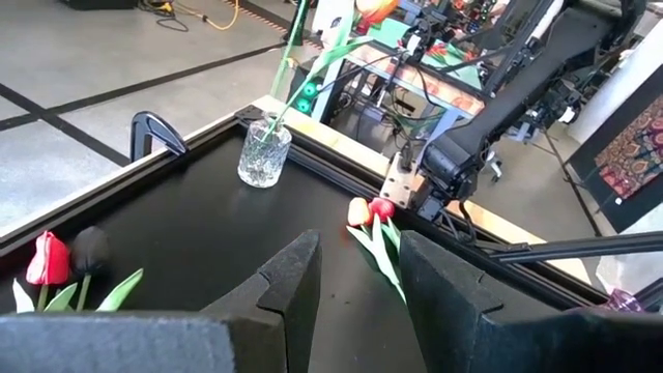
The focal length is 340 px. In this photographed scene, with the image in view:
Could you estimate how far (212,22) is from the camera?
3706 mm

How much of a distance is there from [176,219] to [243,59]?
124.71 inches

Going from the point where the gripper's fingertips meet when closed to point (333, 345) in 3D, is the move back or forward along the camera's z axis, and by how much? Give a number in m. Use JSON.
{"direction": "forward", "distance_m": 0.248}

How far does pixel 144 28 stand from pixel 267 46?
48.49 inches

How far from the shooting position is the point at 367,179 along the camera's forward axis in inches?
24.47

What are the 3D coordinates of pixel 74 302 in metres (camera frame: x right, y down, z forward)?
(-0.229, 0.099, 0.292)

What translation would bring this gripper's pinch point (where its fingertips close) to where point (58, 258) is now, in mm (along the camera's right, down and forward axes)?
(-250, 41, 180)

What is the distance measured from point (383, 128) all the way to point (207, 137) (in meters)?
2.12

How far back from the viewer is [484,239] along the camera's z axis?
23.84 inches

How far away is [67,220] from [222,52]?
3.22 metres

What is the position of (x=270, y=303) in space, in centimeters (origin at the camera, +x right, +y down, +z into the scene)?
(-1.1, 2.1, 6.1)

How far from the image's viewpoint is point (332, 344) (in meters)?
0.36

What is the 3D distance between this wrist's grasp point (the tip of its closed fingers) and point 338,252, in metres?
0.36

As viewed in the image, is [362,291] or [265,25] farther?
[265,25]

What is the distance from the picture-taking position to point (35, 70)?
1966 millimetres

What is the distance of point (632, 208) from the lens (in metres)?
2.75

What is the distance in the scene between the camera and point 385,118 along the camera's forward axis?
2635 millimetres

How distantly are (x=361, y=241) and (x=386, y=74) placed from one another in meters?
1.21

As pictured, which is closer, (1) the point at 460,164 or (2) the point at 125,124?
(1) the point at 460,164

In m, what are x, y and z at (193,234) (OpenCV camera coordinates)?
(-0.169, 0.054, 0.403)

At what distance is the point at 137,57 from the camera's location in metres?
2.53

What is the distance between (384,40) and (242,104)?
1.31 m

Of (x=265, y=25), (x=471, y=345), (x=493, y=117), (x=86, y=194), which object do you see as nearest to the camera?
(x=471, y=345)

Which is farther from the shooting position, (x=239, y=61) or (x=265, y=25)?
(x=265, y=25)

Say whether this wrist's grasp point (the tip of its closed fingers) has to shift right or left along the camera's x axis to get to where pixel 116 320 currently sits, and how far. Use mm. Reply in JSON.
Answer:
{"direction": "left", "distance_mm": 33}

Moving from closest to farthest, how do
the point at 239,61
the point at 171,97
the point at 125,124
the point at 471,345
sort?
the point at 471,345 → the point at 125,124 → the point at 171,97 → the point at 239,61

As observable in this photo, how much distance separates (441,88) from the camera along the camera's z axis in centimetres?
148.0
